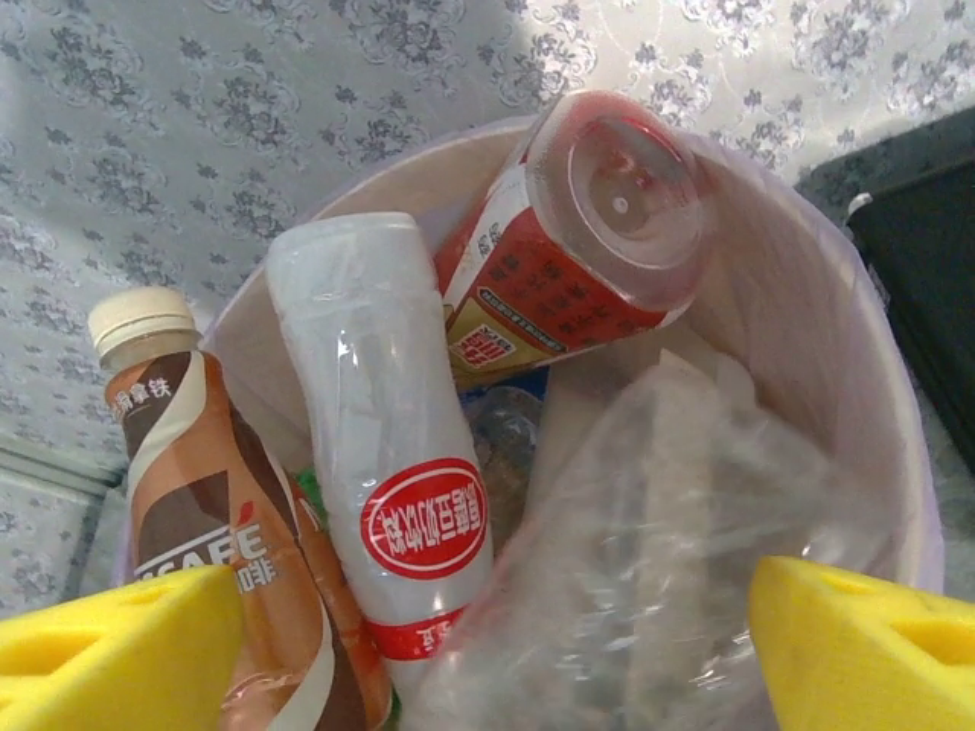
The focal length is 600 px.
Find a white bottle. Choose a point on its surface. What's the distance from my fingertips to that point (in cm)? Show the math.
Where the fingertips would meet: at (496, 591), depth ≈ 9.3 cm
White bottle: at (351, 277), depth ≈ 18.9 cm
Ahead = object depth - fingertip depth = 18.9 - 9.3 = 9.6 cm
Right of the fingertips ≈ -4.5 cm
Down from the fingertips ≈ -6.3 cm
Distance = √(ahead² + right² + down²) = √(9.6² + (-4.5)² + (-6.3)²) = 12.3 cm
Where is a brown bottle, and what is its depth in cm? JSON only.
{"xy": [210, 498], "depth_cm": 18.1}
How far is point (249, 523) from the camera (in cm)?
18.2
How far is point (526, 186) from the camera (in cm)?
15.8
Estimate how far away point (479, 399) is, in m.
0.28
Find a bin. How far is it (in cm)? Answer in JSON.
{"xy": [786, 303], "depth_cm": 18.2}
